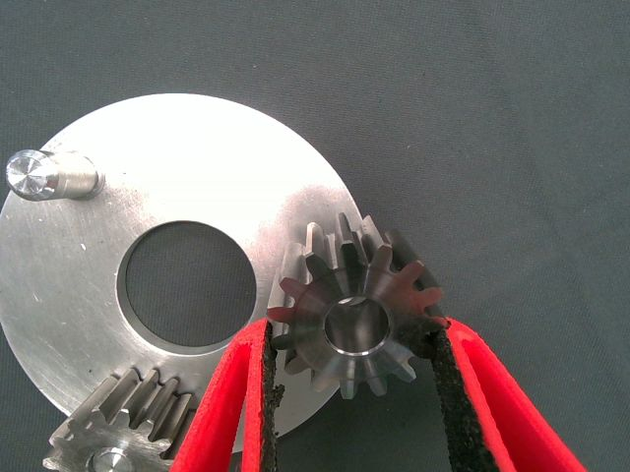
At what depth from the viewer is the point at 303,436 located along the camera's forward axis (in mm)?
163

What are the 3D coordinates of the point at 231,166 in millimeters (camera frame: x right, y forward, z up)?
(-31, 137, 28)

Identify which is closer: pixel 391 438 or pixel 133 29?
pixel 133 29

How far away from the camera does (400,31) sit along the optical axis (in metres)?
0.140

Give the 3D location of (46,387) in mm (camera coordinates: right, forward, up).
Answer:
(-106, 146, -57)

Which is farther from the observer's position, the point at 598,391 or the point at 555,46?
the point at 598,391

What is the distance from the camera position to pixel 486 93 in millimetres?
145

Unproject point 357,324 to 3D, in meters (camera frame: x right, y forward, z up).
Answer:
(0.009, 0.090, -0.019)

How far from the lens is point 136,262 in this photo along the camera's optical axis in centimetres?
14.7

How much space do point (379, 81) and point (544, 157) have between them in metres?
0.073

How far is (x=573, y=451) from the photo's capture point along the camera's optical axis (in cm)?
16.7

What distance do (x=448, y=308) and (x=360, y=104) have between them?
0.292 ft

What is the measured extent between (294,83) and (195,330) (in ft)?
0.341

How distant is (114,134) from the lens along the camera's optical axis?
0.434 feet

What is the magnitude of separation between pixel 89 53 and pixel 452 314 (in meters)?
0.171

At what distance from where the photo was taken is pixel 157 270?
0.485ft

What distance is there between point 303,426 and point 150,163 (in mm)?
123

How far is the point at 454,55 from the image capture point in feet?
0.467

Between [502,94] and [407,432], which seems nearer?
[502,94]

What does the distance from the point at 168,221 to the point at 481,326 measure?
13.2 cm

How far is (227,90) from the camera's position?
0.456 feet
